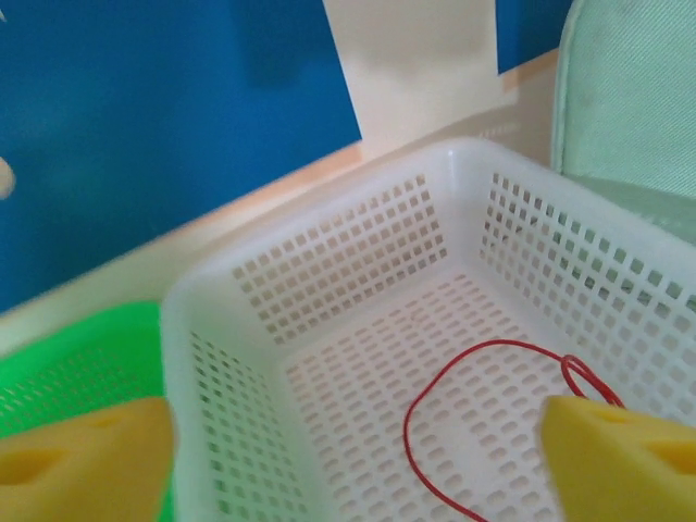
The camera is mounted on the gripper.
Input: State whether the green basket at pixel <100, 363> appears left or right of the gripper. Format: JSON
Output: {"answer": "left"}
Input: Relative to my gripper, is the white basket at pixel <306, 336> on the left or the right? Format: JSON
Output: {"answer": "left"}
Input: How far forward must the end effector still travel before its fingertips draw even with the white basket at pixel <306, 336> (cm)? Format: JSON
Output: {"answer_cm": 22}
